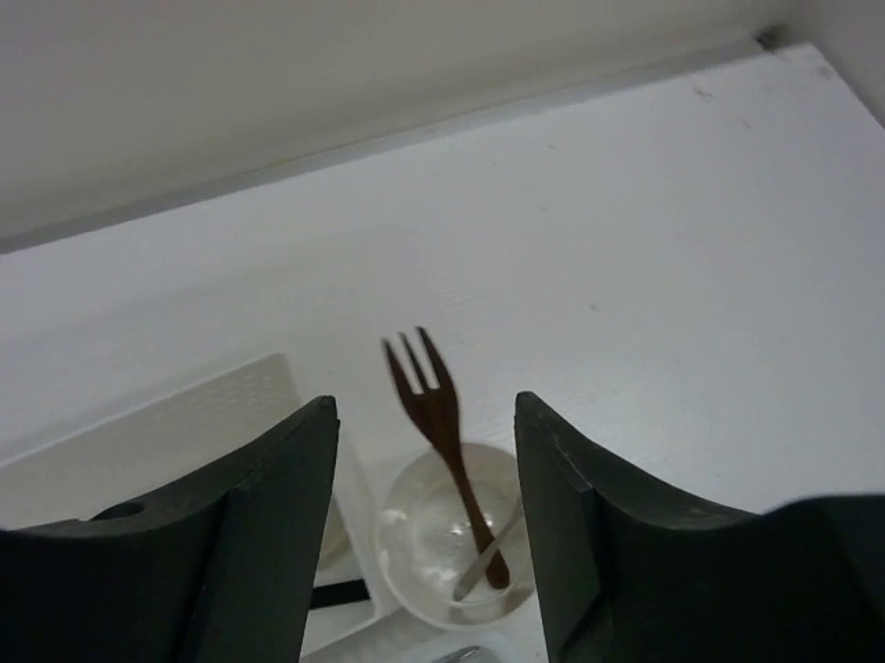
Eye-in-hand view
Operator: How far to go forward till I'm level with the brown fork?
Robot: 4.3 cm.
